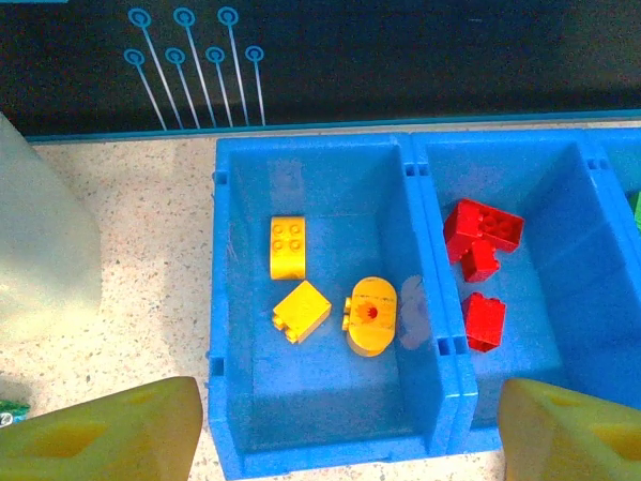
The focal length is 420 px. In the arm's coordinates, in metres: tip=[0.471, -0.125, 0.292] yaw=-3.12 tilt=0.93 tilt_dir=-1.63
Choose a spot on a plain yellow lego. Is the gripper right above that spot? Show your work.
Plain yellow lego: pixel (289, 240)
Spot straight below the gripper: (312, 438)
Offset right in the image ≈ -0.029 m
Offset up in the image ≈ 0.167 m
Image right, in the arm's axes = (cos(yaw), sin(yaw)) = (cos(-3.12), sin(-3.12)) = (-1.000, -0.022)
Image up, in the arm's axes = (-sin(yaw), cos(yaw)) = (0.022, -1.000)
Move = offset right · image right + offset up · image up = -0.029 · (-1.000, -0.022) + 0.167 · (0.022, -1.000) = (0.033, -0.166) m
New position = tip + move = (0.471, -0.125) + (0.033, -0.166) = (0.504, -0.291) m
Length of the move = √(0.033² + (-0.166)²) = 0.169 m
Lined up (within 0.02 m)? 0.169 ≥ 0.02, so no
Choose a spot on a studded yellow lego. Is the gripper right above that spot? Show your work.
Studded yellow lego: pixel (303, 310)
Spot straight below the gripper: (312, 438)
Offset right in the image ≈ -0.013 m
Offset up in the image ≈ 0.097 m
Image right, in the arm's axes = (cos(yaw), sin(yaw)) = (cos(-3.12), sin(-3.12)) = (-1.000, -0.022)
Image up, in the arm's axes = (-sin(yaw), cos(yaw)) = (0.022, -1.000)
Move = offset right · image right + offset up · image up = -0.013 · (-1.000, -0.022) + 0.097 · (0.022, -1.000) = (0.015, -0.097) m
New position = tip + move = (0.471, -0.125) + (0.015, -0.097) = (0.486, -0.222) m
Length of the move = √(0.015² + (-0.097)²) = 0.098 m
Lined up (within 0.02 m)? 0.098 ≥ 0.02, so no
